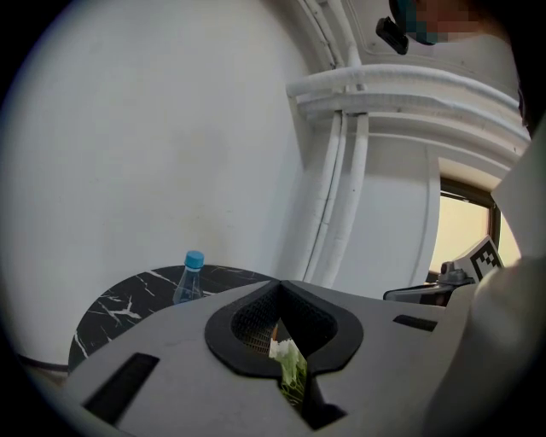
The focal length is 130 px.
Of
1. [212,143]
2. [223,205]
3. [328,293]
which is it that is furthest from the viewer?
[223,205]

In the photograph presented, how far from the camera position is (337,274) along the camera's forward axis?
2.671 ft

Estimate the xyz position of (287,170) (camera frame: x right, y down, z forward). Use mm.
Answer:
(97, -364, 938)

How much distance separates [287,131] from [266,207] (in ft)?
1.90

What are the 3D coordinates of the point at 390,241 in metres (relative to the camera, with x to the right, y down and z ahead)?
(0.760, 0.157, 0.677)

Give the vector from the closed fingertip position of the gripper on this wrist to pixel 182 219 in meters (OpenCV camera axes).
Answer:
(-0.389, -0.047, 0.352)

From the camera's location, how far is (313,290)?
8.6cm

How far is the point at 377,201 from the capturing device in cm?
75.6

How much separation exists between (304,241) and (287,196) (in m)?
0.38

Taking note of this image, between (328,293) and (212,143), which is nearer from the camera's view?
(328,293)

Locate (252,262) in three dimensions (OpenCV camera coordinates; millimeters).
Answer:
(-150, 302, 845)

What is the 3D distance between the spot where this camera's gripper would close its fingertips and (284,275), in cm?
102.3

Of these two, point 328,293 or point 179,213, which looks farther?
point 179,213

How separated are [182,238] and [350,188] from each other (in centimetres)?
91.2

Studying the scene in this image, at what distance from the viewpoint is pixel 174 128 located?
13.74 inches

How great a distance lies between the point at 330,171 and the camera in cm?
78.4

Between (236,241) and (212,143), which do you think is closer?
(212,143)

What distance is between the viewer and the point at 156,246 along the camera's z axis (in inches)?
15.28

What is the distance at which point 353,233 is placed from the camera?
810mm

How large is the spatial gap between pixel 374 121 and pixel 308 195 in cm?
85.0

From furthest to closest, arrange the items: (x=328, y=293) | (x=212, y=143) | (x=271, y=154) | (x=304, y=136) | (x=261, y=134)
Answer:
1. (x=304, y=136)
2. (x=271, y=154)
3. (x=261, y=134)
4. (x=212, y=143)
5. (x=328, y=293)

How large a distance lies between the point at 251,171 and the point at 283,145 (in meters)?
0.36

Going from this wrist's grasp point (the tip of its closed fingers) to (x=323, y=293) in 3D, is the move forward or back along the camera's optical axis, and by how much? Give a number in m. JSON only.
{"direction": "back", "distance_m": 0.029}

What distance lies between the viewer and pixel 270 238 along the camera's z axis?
938mm

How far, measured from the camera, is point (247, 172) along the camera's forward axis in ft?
2.21

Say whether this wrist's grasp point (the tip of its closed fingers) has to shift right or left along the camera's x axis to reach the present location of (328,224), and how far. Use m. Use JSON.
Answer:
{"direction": "right", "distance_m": 0.323}

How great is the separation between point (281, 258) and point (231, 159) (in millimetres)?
851
